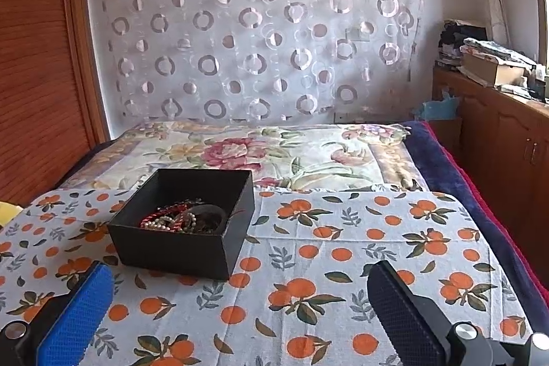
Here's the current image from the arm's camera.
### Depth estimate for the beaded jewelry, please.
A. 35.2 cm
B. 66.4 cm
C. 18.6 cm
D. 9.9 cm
A

